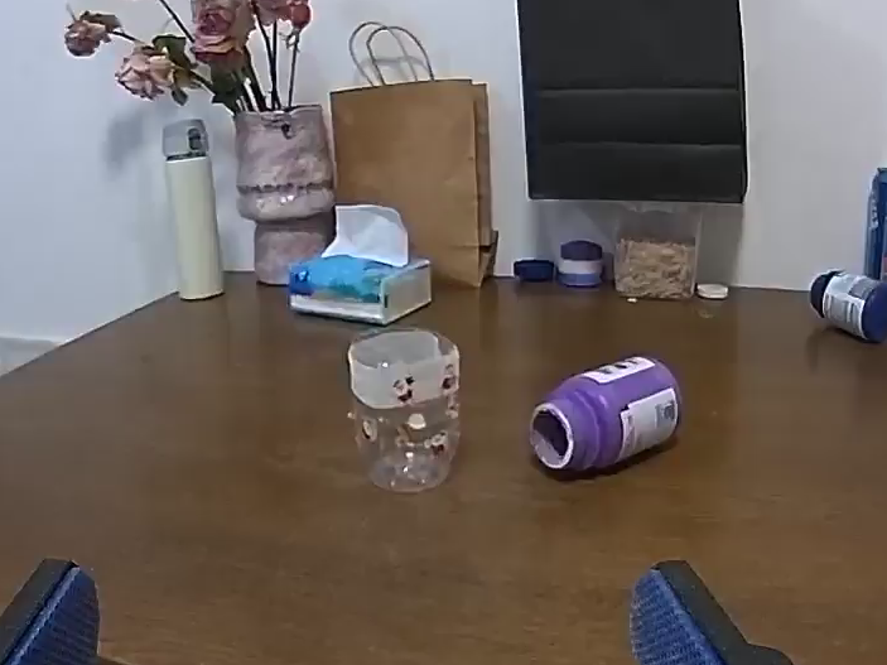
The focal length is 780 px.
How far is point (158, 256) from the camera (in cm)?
127.1
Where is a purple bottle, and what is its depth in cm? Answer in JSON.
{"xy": [606, 414], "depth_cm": 47.2}
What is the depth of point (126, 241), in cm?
128.8
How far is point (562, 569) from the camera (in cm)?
40.2
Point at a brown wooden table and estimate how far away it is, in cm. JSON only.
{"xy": [757, 607], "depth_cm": 34.6}
